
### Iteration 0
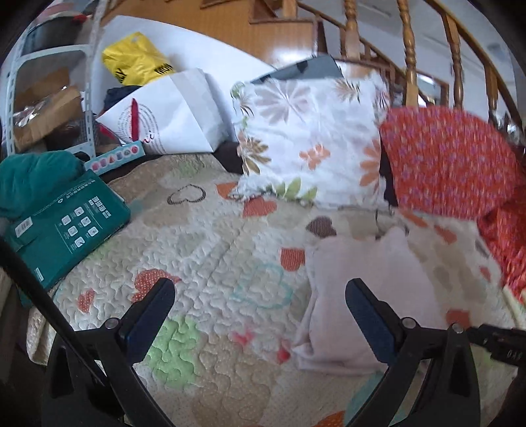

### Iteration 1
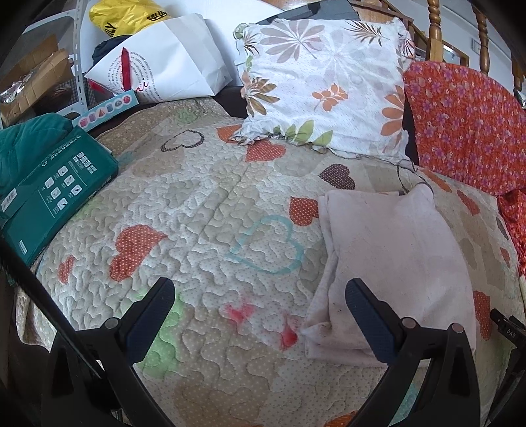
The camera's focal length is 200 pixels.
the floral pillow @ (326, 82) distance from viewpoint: 35.8 centimeters.
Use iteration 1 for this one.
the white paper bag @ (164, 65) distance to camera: 41.4 centimeters.
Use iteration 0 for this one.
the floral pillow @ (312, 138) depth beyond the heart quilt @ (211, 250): 12.8 centimeters.
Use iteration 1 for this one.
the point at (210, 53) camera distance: 47.1 centimeters.
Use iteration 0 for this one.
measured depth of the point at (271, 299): 28.4 centimeters.
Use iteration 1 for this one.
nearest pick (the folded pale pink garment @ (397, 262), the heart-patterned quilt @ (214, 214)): The folded pale pink garment.
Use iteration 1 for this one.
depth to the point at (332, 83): 35.4 centimeters.
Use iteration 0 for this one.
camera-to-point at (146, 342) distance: 6.5 centimeters.
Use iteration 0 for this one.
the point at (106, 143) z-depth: 66.3 centimeters.
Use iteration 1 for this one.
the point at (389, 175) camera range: 36.2 centimeters.
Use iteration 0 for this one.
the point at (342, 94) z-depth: 43.7 centimeters.
